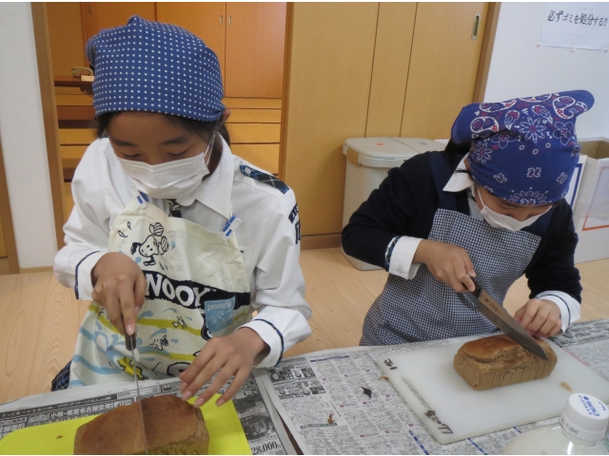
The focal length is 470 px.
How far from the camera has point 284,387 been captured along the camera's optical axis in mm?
762

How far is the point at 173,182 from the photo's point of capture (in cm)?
76

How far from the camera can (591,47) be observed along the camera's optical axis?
273 centimetres

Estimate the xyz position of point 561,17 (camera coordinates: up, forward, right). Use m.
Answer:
(1.14, 2.57, 1.40)

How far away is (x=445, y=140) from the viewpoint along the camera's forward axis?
2637 mm

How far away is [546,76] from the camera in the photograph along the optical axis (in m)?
2.71

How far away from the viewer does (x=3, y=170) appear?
1.99 metres

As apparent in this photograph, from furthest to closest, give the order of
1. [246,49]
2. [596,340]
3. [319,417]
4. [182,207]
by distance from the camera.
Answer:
[246,49]
[596,340]
[182,207]
[319,417]

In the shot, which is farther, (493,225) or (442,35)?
(442,35)

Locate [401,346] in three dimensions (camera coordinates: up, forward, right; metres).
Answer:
(-0.23, 0.91, 0.19)

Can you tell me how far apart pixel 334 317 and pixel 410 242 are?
3.75ft

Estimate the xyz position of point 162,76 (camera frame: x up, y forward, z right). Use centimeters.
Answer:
(21, 65, -20)

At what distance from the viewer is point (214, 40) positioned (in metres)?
5.91

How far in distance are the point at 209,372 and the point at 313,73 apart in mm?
1920

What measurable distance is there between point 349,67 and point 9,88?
1507 mm

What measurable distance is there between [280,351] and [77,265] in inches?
14.7

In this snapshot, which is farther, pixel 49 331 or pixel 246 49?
pixel 246 49

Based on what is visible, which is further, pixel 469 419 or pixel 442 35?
pixel 442 35

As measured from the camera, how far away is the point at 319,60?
7.55ft

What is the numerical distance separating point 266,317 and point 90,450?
32 cm

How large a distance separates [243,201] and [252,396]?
33cm

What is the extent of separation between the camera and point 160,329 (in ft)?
2.81

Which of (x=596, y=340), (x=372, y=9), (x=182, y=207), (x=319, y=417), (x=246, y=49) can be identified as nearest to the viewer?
(x=319, y=417)
